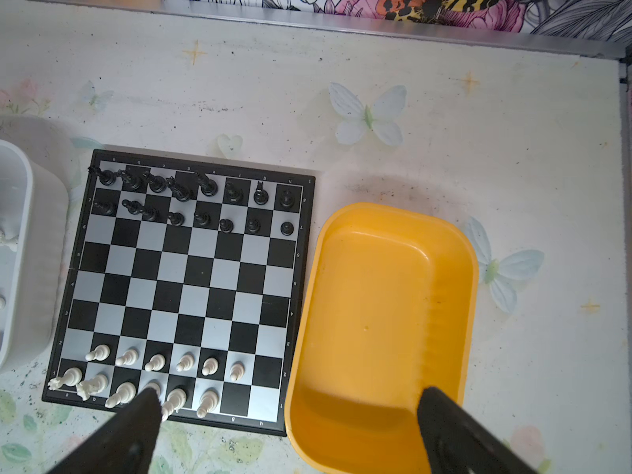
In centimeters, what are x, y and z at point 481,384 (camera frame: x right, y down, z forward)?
(19.6, 16.5, 33.2)

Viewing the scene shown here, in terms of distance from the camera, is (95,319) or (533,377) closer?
(95,319)

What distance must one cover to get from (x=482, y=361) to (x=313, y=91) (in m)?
0.387

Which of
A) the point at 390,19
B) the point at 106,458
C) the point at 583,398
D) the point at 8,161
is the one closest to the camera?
the point at 106,458

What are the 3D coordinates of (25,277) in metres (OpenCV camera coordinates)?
(-0.302, 0.039, 0.245)

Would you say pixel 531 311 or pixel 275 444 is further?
pixel 531 311

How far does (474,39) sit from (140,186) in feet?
1.628

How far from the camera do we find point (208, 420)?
278 millimetres

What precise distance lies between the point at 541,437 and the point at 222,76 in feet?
1.903

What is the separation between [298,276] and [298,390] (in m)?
0.122

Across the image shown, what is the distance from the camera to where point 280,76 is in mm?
373

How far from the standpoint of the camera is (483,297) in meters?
0.349

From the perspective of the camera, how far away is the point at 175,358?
0.284m

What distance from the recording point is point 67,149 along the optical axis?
327mm

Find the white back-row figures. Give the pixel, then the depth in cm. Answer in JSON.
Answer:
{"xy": [207, 402], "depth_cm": 26.7}

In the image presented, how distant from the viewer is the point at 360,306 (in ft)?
1.074

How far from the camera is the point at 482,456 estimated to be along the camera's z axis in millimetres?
64

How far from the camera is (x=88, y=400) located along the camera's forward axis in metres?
0.268
